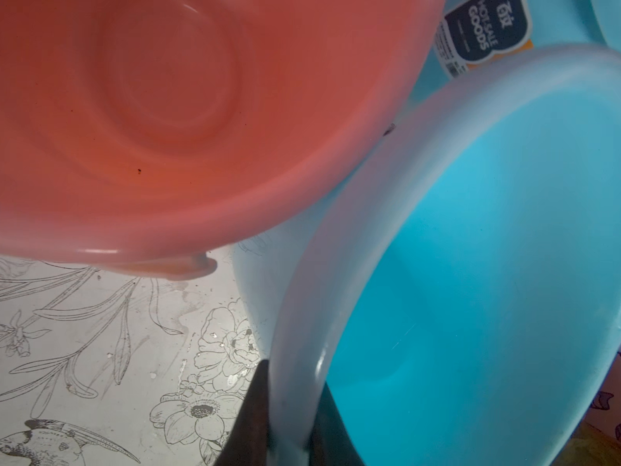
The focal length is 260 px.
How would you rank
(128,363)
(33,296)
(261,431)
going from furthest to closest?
(128,363) → (33,296) → (261,431)

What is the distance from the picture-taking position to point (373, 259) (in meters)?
0.063

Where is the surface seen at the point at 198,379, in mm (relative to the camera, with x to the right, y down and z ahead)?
(-119, 144, 268)

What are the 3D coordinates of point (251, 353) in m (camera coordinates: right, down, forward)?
(-0.067, 0.124, 0.286)

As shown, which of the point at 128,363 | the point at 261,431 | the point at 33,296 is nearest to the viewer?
the point at 261,431

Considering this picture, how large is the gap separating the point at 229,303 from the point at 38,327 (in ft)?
0.526

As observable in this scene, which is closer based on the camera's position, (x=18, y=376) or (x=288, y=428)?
(x=288, y=428)

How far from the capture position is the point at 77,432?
23.1cm

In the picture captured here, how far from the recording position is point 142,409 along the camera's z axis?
0.823 ft

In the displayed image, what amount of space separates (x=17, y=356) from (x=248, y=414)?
27.6 cm

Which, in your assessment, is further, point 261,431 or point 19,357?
point 19,357

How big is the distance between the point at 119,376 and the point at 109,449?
2.86 inches

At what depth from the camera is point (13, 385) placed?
8.14 inches

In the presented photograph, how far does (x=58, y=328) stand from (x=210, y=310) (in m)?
0.128

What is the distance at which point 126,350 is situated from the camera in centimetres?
23.7

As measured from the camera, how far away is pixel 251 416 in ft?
0.224

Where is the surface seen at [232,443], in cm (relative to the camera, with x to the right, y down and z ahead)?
(-1.9, 4.6, 6.1)

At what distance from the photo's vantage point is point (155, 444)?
10.29 inches

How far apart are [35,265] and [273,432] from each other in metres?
0.259

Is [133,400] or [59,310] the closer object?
[59,310]

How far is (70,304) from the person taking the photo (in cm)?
21.4

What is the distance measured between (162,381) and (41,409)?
3.90 inches

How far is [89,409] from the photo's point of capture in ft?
0.763
